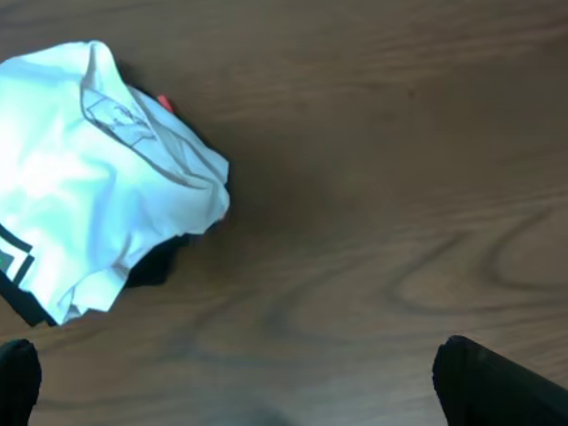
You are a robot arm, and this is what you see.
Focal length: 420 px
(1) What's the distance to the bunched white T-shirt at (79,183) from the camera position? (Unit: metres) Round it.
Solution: about 0.30 metres
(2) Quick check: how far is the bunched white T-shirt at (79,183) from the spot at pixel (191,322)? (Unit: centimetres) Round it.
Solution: about 17 centimetres
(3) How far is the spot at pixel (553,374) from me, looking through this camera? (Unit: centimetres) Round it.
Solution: about 39 centimetres
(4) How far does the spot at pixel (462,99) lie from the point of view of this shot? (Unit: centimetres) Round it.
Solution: about 48 centimetres
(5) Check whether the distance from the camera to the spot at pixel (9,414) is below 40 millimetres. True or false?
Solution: false
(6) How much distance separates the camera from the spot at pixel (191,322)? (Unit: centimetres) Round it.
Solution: about 40 centimetres
